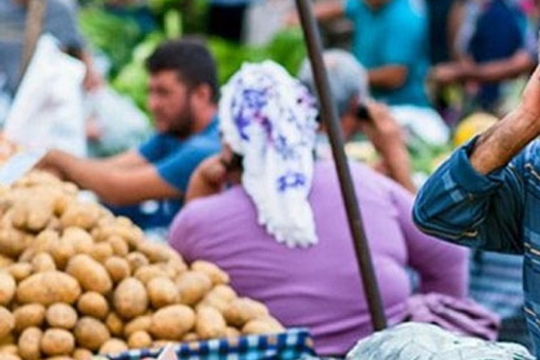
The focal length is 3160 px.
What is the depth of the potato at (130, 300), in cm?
1049.9
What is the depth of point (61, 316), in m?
10.292
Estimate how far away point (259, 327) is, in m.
10.728
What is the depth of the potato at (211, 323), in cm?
1055.1
